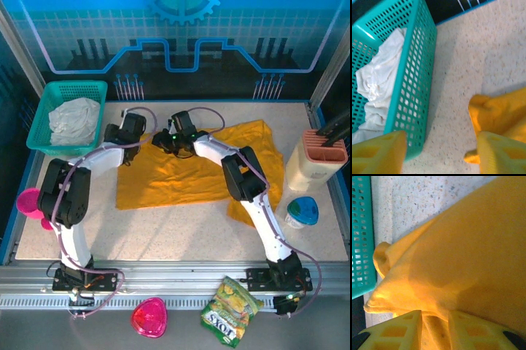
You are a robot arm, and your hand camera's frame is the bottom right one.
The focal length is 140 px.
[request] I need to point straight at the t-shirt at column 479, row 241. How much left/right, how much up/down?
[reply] 23mm right, 50mm up
